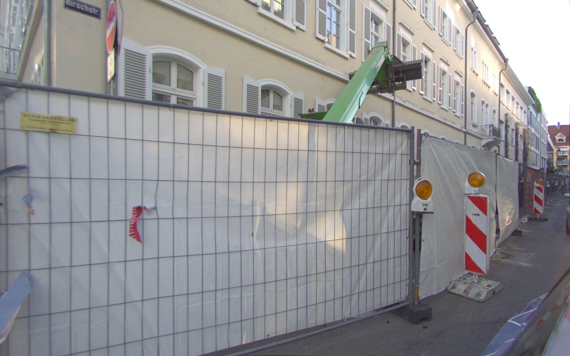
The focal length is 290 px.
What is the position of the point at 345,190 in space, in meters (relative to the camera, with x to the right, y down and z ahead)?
(0.61, 0.14, 2.80)

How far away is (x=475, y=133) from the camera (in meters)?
22.8

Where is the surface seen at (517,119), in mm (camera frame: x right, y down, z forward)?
(30226, -6748, 37682)

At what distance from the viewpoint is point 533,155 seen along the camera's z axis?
4843cm

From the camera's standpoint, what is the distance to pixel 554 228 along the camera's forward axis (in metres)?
8.88

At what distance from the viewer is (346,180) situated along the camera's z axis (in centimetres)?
279

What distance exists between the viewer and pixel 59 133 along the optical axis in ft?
5.94

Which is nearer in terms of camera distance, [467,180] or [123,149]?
[123,149]

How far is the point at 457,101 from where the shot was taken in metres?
19.5

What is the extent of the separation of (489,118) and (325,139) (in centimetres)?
3089

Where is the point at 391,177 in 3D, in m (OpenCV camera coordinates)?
(1.15, 0.03, 3.10)

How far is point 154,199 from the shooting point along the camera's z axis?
2.09m

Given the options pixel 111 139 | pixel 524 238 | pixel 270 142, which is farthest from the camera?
pixel 524 238

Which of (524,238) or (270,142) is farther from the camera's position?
(524,238)

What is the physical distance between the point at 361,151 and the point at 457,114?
2050cm

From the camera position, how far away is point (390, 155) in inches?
121

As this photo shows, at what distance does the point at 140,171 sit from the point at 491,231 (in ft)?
30.5

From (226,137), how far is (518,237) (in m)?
8.44

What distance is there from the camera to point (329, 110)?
510 cm

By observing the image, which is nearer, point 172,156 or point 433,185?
point 172,156

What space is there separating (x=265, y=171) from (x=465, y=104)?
23.2 m

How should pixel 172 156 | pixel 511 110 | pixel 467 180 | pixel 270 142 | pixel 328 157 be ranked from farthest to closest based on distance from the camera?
pixel 511 110
pixel 467 180
pixel 328 157
pixel 270 142
pixel 172 156

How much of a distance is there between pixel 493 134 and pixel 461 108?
613 cm
